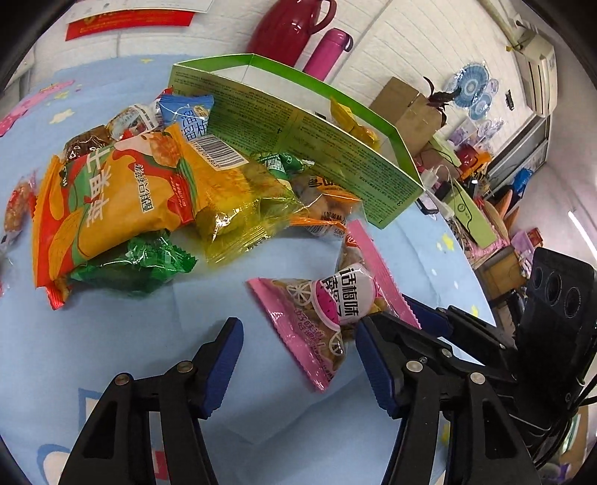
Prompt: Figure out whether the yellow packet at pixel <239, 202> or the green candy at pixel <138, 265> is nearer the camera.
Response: the green candy

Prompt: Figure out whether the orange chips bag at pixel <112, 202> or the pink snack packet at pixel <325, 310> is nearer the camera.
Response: the orange chips bag

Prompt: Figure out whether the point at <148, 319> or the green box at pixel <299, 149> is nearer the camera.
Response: the point at <148, 319>

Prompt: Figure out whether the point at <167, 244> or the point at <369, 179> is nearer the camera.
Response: the point at <167, 244>

